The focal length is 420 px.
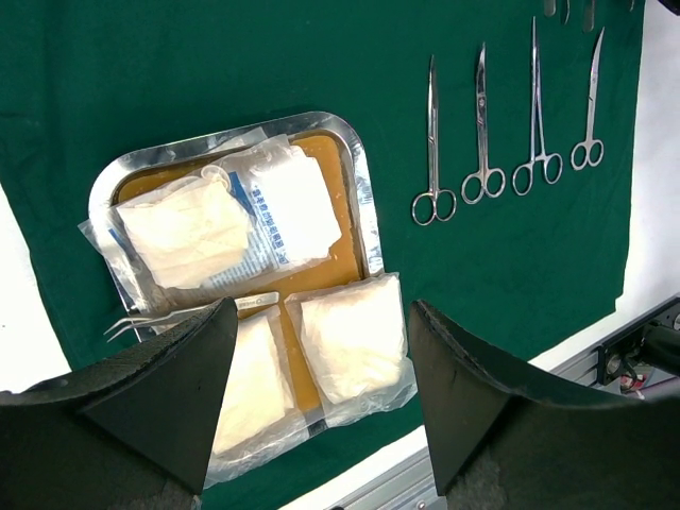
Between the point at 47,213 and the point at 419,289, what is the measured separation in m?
0.29

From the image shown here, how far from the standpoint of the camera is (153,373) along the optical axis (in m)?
0.08

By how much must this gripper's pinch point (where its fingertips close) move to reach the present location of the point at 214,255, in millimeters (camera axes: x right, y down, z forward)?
(-75, -20, 121)

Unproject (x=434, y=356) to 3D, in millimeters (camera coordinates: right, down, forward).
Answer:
(26, 26, 113)

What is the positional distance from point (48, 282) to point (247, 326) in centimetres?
12.7

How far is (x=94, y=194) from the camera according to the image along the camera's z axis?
0.789 feet

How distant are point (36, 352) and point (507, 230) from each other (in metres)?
0.40

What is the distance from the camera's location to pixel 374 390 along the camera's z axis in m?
0.36

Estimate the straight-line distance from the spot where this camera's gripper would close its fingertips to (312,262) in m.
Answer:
0.17

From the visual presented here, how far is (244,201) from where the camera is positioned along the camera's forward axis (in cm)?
27.0

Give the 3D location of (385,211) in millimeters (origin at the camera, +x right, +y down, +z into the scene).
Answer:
(39, -40, 348)

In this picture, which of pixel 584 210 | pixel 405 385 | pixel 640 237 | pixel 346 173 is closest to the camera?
pixel 346 173

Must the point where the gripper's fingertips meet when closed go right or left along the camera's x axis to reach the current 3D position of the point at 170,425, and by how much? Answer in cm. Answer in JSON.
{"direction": "left", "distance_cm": 3.2}

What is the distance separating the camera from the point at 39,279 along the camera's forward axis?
0.809 feet

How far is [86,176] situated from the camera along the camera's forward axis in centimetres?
24.1

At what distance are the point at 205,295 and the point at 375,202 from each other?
5.97 inches

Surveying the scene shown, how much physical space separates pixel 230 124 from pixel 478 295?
291 millimetres

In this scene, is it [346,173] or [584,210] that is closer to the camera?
[346,173]

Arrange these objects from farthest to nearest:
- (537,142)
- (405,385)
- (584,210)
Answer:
(584,210) > (537,142) > (405,385)

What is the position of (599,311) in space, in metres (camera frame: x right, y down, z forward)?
(0.342, 0.068, 0.541)

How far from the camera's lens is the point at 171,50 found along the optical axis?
0.25 metres

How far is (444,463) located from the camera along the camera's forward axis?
10.1 cm

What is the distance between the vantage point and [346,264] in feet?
1.12

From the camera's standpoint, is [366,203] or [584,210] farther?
[584,210]

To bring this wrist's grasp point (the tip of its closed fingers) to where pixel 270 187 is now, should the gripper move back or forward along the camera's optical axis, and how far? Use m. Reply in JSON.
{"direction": "forward", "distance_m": 0.125}

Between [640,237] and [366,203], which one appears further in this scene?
[640,237]

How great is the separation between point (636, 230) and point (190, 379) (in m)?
0.61
